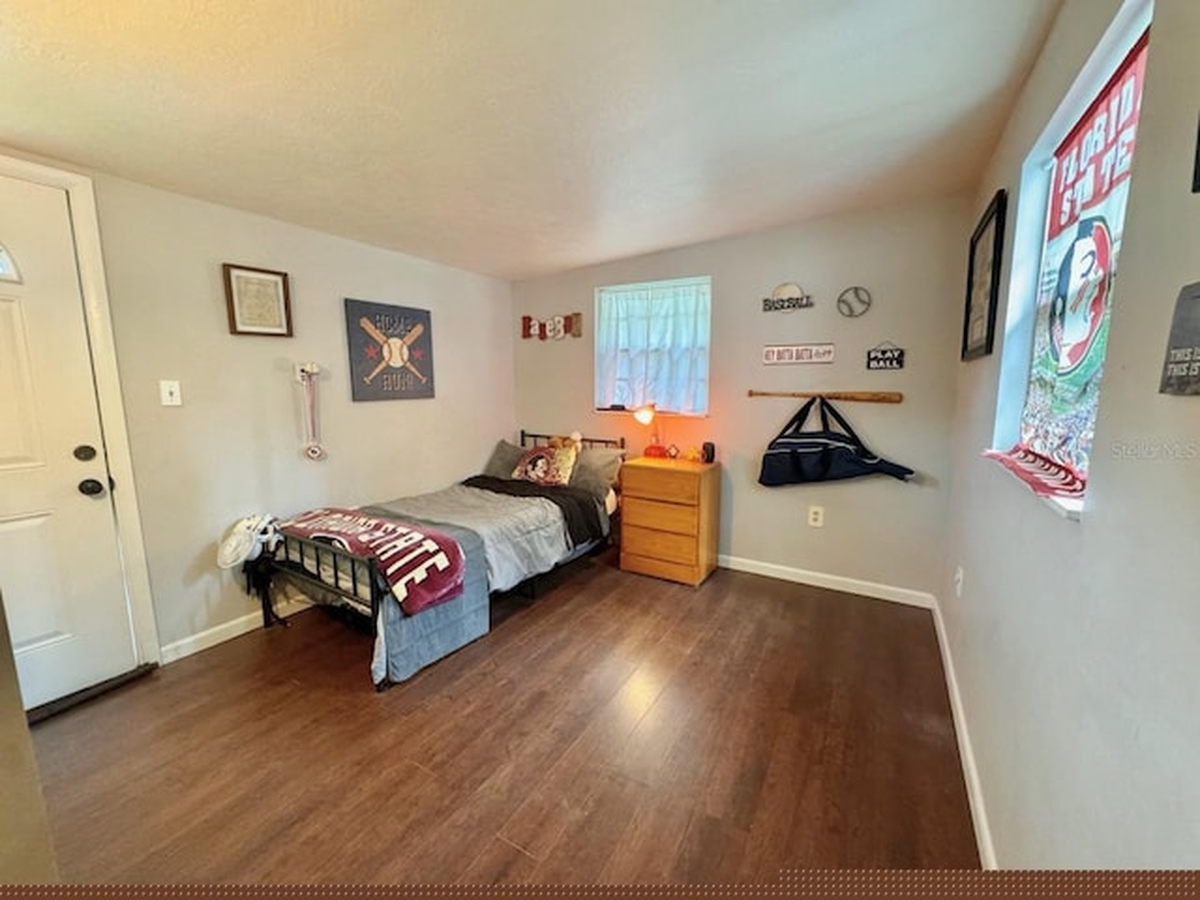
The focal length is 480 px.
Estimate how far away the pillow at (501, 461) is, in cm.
376.8
